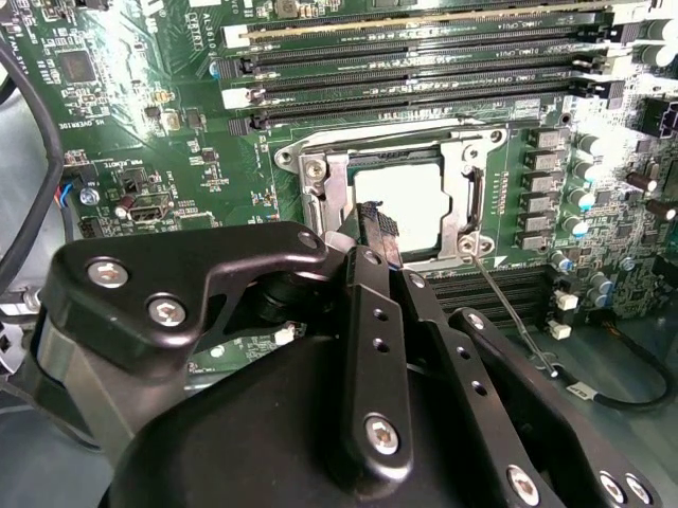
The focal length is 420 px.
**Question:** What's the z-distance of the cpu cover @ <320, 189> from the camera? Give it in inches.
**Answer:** 7.3 in

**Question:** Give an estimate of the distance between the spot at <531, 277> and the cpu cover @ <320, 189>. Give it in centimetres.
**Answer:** 12.3 cm

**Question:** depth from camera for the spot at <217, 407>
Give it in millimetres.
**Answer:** 66 mm

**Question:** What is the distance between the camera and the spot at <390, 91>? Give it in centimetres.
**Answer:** 17.1 cm

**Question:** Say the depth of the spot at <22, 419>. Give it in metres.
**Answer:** 0.222 m

